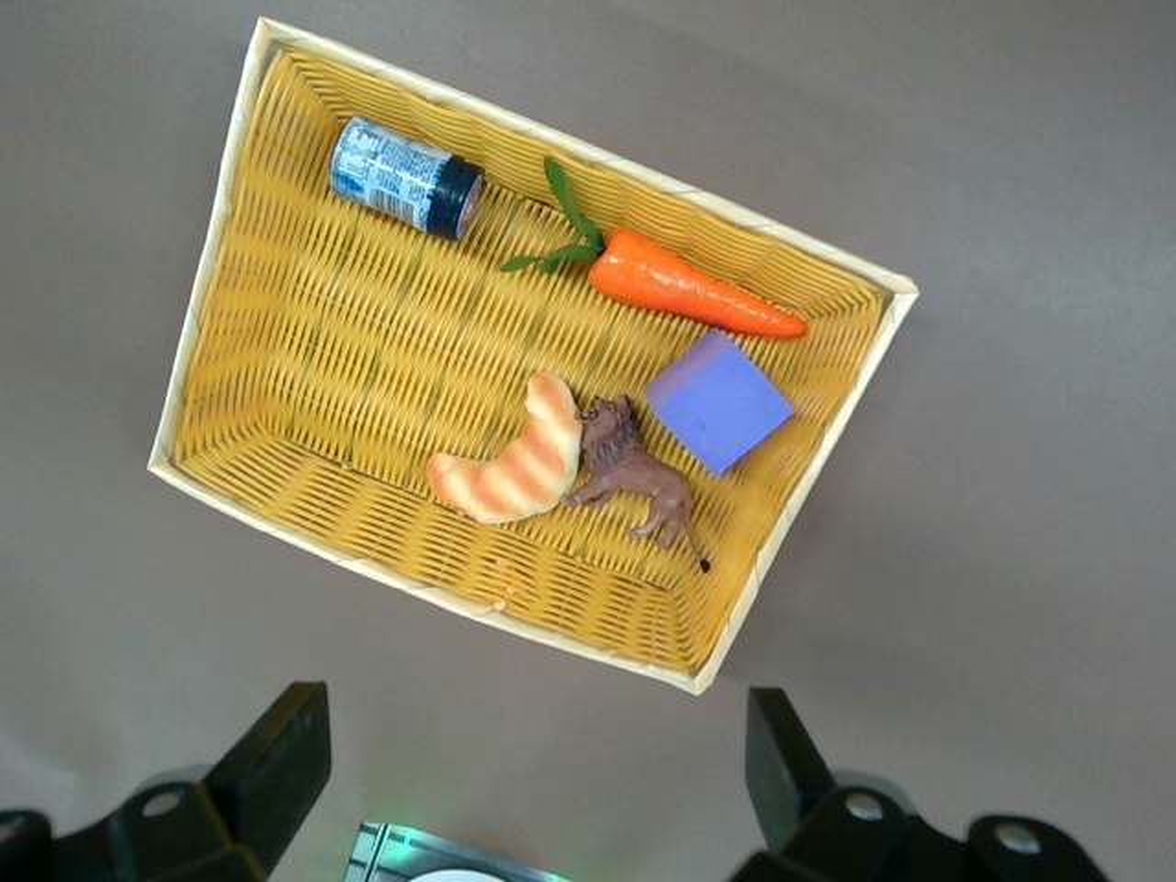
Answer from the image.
Query: Determine whether the blue-white label at pixel (381, 169) is narrower than 1.2 inches.
Result: No
Query: Determine whether the yellow basket at pixel (357, 344) is narrower than 7.6 inches.
Result: No
Query: Could you estimate how far the yellow basket at pixel (357, 344) is from the camera?
Result: 18.9 inches
